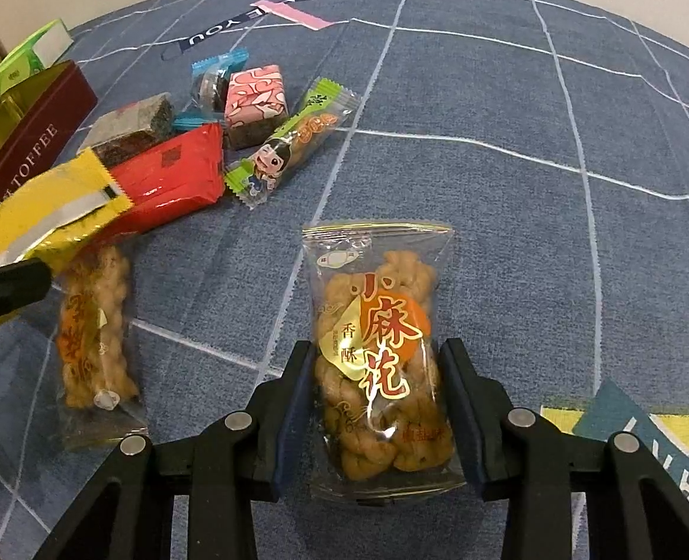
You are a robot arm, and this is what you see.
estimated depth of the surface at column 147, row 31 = 30.7 centimeters
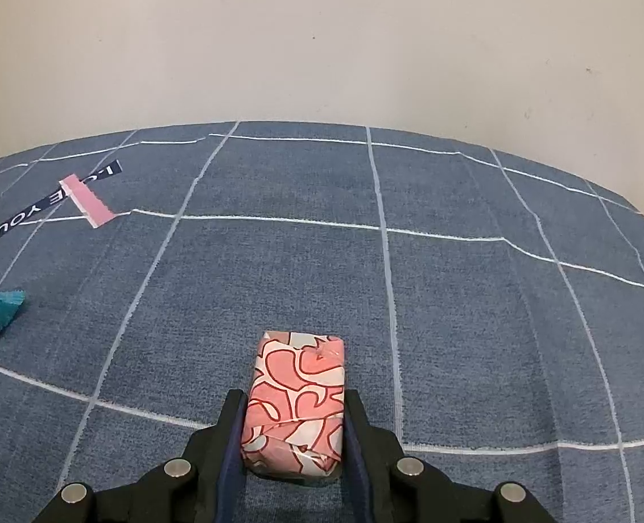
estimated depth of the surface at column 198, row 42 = 28.3 centimeters
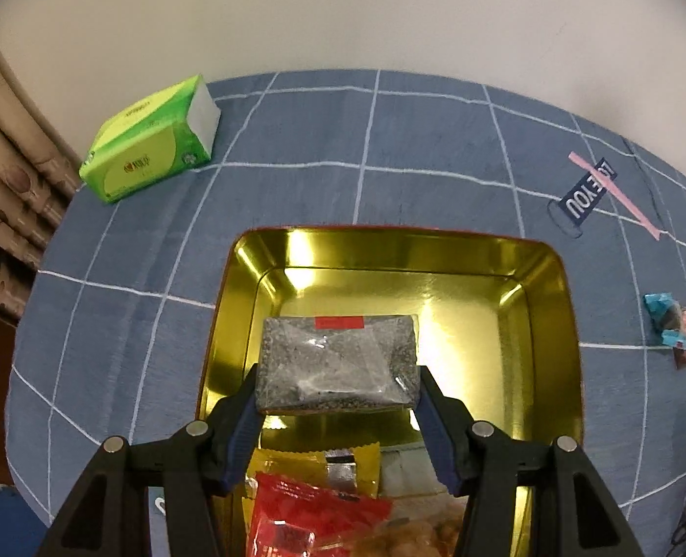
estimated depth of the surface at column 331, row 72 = 30.0 centimeters
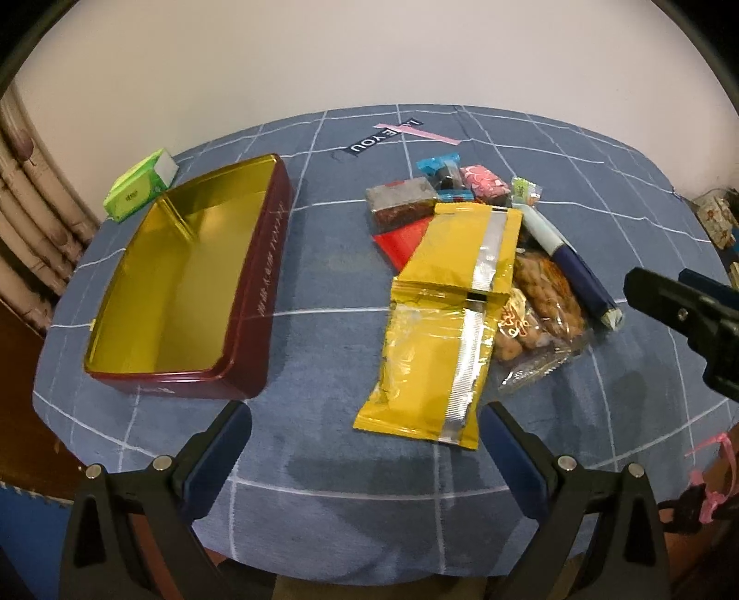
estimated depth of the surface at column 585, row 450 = 12.8 centimeters
